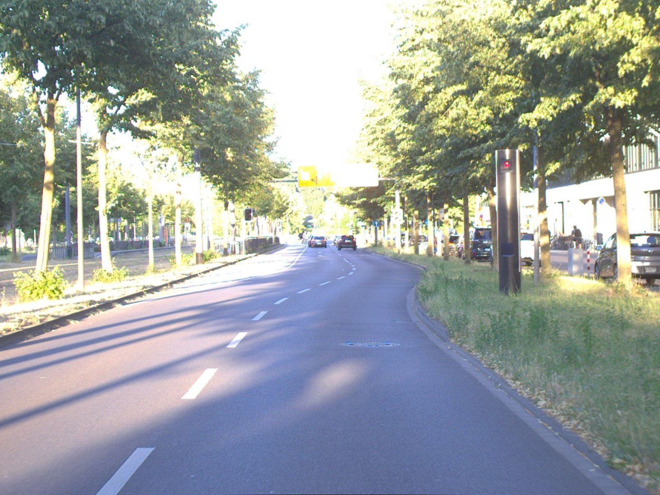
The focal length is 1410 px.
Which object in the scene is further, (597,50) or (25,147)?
(25,147)

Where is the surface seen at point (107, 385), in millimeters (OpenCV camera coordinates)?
(-2356, 1443, 14938)

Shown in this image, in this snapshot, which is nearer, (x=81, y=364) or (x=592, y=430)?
(x=592, y=430)

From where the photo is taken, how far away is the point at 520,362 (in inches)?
639

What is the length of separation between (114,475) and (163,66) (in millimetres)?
21078

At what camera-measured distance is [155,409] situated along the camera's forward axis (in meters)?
12.9

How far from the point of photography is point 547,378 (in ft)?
46.5

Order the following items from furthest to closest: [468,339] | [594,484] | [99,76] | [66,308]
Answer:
[99,76]
[66,308]
[468,339]
[594,484]

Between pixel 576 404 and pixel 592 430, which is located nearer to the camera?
pixel 592 430

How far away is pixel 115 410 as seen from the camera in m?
12.8

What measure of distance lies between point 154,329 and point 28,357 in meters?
5.08

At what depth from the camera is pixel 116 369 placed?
16757 millimetres

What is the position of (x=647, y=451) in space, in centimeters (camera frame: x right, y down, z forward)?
(199, 127, 884)

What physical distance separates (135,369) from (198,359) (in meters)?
1.57

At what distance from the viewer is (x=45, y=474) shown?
9.21 m

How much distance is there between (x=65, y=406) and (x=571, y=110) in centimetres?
1554

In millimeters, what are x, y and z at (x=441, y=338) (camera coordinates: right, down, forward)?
(1758, 1414, 22278)

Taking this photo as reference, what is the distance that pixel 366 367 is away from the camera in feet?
56.0

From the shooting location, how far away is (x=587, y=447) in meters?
10.2

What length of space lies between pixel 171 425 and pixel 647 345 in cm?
725

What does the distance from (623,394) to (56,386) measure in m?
5.98

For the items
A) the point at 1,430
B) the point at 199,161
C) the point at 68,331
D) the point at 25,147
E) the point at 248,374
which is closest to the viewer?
the point at 1,430

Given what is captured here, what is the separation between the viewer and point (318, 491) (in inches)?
337
